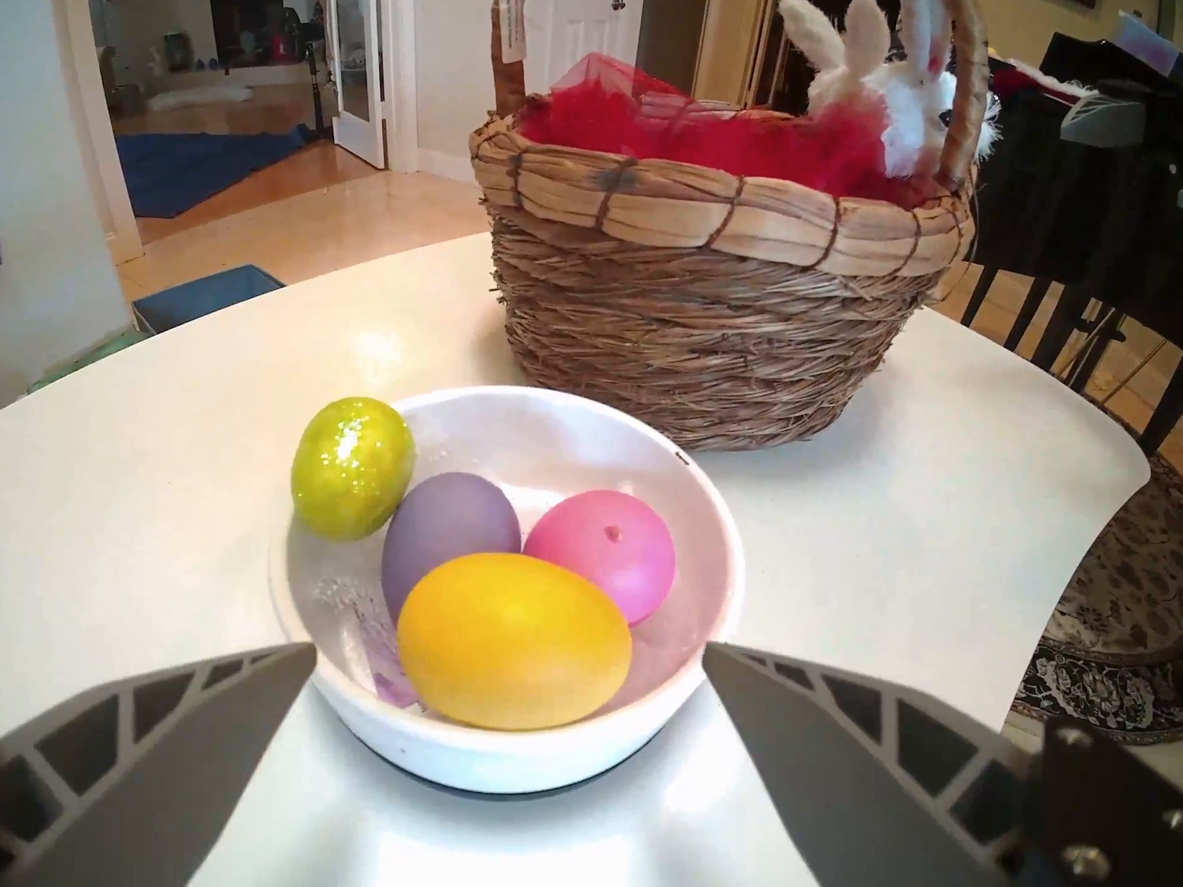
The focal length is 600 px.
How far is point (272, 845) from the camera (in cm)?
15.5
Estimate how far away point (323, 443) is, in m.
0.166
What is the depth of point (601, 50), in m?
2.984
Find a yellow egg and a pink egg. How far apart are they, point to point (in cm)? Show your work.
Yellow egg: at (511, 641), depth ≈ 12.7 cm
Pink egg: at (610, 540), depth ≈ 15.6 cm
Gap across the image ≈ 3.2 cm
Depth gap = 15.6 − 12.7 = 2.9 cm
Straight-line distance = √(gap across the image² + depth gap²) = √(3.2² + 2.9²) = 4.3 cm
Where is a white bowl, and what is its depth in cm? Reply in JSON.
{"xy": [549, 446], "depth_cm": 23.1}
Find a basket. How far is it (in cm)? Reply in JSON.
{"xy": [720, 306], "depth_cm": 22.7}
